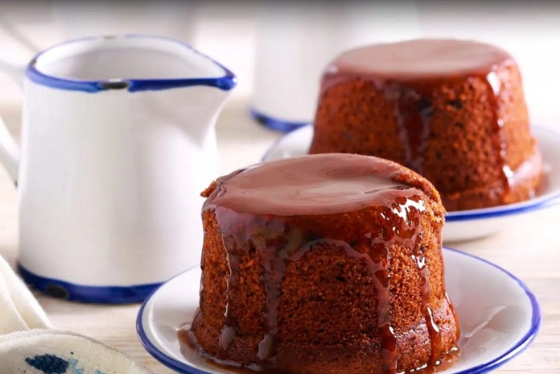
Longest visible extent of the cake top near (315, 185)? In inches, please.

Approximately 2.7 inches.

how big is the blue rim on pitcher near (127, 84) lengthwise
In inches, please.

Roughly 2.7 inches.

